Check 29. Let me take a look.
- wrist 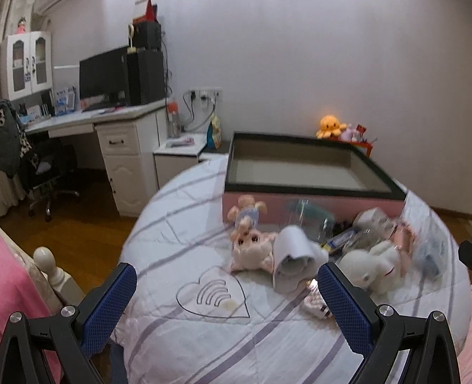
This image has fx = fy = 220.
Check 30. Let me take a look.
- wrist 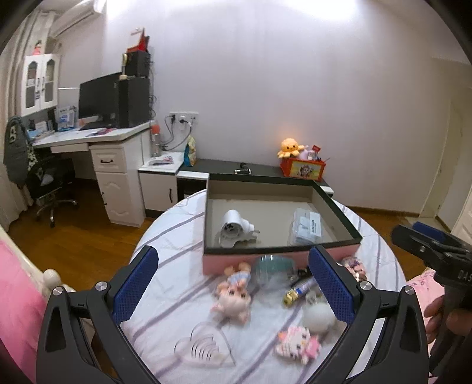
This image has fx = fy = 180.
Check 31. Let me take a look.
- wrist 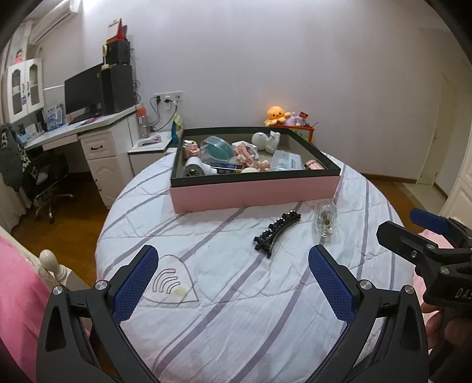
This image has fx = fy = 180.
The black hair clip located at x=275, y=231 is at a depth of 9 in.
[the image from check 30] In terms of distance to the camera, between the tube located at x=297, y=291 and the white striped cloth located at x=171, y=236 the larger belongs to the white striped cloth.
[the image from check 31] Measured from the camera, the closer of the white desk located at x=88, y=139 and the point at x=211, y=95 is the white desk located at x=88, y=139.
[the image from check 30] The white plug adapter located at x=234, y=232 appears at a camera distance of 12 in.
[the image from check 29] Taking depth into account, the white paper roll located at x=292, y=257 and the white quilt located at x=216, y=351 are 4 in apart.
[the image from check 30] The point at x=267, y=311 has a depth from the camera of 8 in.
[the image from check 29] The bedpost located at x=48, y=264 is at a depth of 15 in.
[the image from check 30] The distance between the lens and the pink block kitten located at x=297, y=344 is 6 in.
